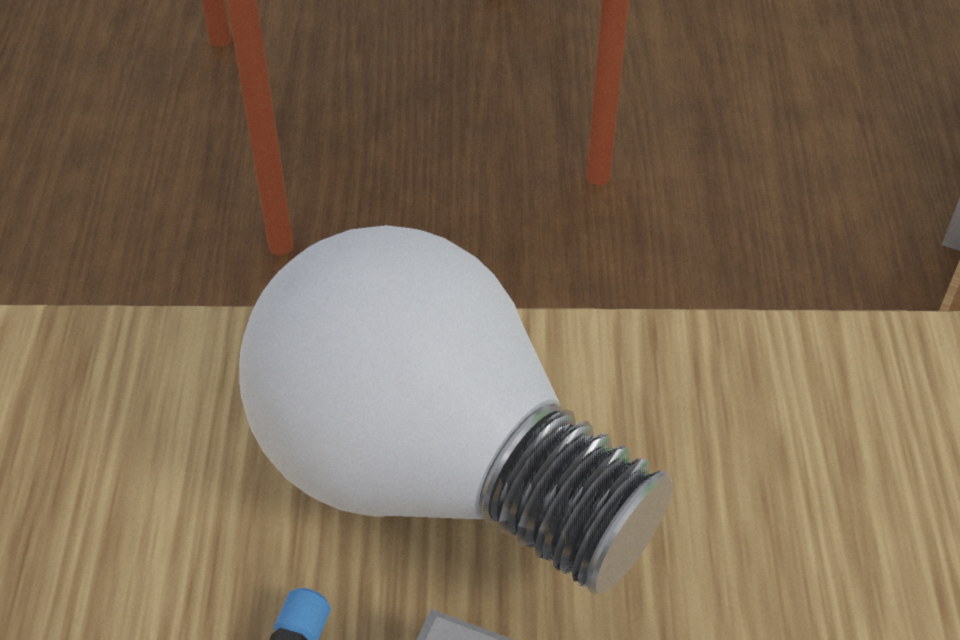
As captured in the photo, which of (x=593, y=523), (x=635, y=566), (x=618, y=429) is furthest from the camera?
(x=618, y=429)

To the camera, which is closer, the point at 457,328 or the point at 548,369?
the point at 457,328

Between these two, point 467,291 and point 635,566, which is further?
point 635,566

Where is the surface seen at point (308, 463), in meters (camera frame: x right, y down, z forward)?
(-0.031, 0.026, 0.247)

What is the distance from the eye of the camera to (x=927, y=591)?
0.877 ft

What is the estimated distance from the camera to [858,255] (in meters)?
1.53

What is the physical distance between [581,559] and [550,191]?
1371 mm

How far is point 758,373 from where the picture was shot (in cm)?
30.2

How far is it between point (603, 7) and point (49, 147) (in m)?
0.69

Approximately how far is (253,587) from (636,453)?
0.274 ft

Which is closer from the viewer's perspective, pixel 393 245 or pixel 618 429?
pixel 393 245

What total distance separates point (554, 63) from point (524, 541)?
1540 mm

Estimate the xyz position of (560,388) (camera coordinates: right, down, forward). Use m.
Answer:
(0.018, 0.015, 0.299)

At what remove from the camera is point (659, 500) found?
0.24 meters

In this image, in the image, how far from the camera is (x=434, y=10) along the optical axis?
1.81 meters

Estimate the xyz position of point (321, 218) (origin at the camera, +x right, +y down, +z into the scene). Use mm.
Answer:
(-181, -116, 1565)

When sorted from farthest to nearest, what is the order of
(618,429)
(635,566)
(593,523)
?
(618,429), (635,566), (593,523)

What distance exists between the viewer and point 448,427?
24.0 cm

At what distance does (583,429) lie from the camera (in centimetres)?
24.6

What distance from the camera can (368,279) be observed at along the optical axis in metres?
0.24

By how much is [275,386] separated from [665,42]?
1.59 meters

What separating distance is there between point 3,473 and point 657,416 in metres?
0.14

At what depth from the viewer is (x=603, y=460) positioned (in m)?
0.24
